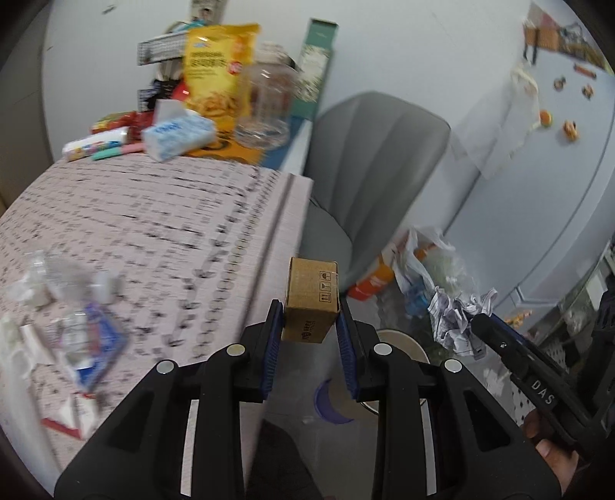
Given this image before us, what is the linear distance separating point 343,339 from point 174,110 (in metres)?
0.476

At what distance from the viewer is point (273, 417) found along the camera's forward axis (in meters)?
0.708

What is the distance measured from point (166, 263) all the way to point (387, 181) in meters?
0.555

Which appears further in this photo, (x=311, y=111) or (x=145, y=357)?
(x=311, y=111)

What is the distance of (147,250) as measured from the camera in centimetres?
22.8

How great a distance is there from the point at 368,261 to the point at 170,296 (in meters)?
0.522

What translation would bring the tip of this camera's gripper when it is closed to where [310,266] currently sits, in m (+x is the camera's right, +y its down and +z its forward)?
(0.002, -0.023, 0.002)

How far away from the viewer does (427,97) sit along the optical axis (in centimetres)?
64.4

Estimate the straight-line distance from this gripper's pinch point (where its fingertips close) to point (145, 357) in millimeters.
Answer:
151

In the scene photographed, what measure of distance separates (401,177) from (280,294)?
438mm

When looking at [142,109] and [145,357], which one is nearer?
[145,357]

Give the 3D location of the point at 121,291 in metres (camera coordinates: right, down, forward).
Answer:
(-0.190, 0.046, 0.184)

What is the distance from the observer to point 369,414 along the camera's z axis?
45.0 centimetres

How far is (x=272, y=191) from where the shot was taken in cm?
35.3

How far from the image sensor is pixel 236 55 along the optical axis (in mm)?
406

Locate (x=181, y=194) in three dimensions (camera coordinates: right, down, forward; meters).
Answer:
(-0.186, -0.078, 0.309)

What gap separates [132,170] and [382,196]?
0.589m

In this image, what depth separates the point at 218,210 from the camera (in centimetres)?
29.8

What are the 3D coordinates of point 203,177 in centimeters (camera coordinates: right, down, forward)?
(-16.9, -11.4, 34.9)

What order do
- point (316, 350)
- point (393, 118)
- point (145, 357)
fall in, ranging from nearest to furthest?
point (145, 357)
point (393, 118)
point (316, 350)

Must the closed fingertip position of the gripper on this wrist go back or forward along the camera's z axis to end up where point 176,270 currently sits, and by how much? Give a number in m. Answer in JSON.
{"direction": "forward", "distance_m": 0.089}

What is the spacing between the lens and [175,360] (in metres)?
0.158

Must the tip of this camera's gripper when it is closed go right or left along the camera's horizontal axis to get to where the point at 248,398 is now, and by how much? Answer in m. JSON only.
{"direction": "left", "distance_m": 0.019}

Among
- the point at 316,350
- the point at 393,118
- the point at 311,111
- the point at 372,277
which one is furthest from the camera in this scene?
the point at 372,277

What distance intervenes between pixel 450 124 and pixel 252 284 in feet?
2.994

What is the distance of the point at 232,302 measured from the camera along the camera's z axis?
21.1 cm
